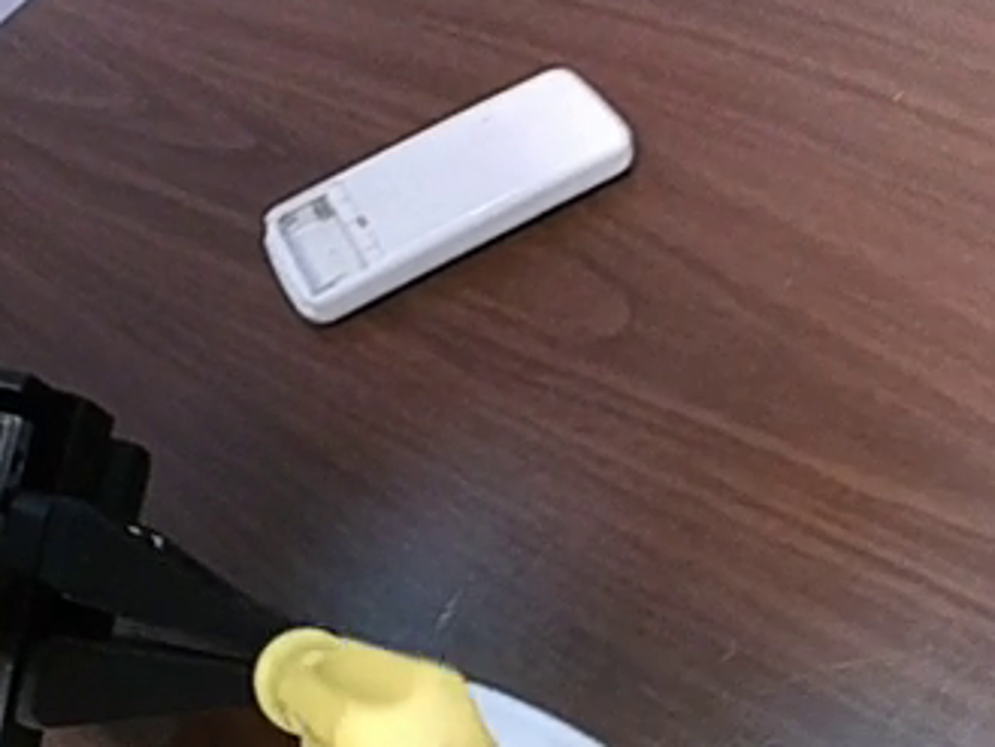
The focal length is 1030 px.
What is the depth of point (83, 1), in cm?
54.9
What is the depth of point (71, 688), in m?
0.206
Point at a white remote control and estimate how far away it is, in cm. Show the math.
Position in the image: (391, 219)
Edge pixels: (280, 274), (610, 109)
Apparent size = √((610 − 280)² + (274 − 109)²) = 369 px
Actual size ≈ 13.3 cm
Distance = focal length × actual size ÷ apparent size = 1030 × 13.3 ÷ 369 = 37.1 cm
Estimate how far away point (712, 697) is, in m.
0.255
